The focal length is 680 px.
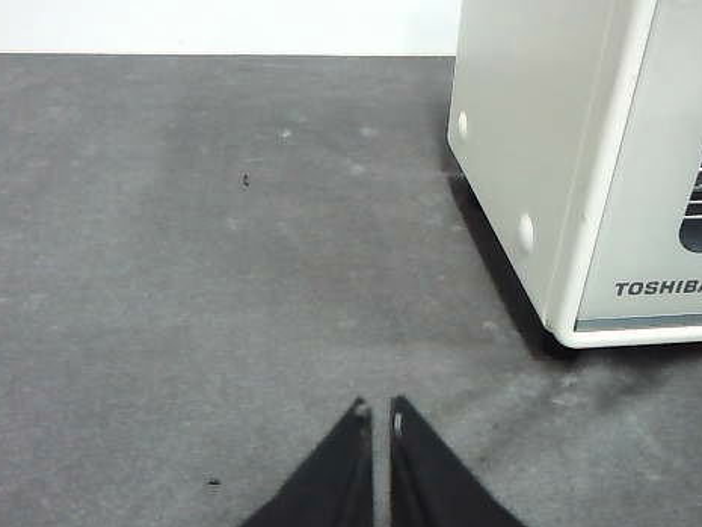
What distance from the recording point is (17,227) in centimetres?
39.9

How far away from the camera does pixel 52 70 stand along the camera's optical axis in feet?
2.039

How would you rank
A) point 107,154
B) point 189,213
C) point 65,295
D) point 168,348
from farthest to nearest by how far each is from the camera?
point 107,154
point 189,213
point 65,295
point 168,348

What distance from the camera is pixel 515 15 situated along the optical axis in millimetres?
300

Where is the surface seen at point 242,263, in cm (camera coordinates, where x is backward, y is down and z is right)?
(-37.2, 0.0, -5.8)

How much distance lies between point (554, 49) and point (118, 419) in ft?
0.736

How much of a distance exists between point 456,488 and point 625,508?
190mm

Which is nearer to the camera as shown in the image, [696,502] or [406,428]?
[406,428]

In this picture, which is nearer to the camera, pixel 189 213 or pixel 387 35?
pixel 189 213

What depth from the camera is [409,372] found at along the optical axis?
0.304 metres

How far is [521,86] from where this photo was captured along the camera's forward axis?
0.983 ft

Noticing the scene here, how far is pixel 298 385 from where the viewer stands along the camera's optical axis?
29.6 centimetres

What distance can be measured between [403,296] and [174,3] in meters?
0.428

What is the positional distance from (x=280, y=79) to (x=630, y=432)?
451 mm

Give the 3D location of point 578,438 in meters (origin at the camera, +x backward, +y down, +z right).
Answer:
(-0.273, 0.070, 0.092)

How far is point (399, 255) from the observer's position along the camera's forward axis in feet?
1.255

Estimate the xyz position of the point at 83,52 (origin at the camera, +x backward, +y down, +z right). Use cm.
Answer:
(-65.5, -19.8, -25.0)

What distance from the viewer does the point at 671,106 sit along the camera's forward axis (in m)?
0.224

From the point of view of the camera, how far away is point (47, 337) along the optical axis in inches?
12.58

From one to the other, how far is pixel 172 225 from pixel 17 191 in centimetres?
10.8

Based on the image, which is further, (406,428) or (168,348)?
(168,348)

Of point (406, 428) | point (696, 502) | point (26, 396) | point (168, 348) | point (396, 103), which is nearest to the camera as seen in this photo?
point (406, 428)

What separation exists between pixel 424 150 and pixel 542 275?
23.2cm
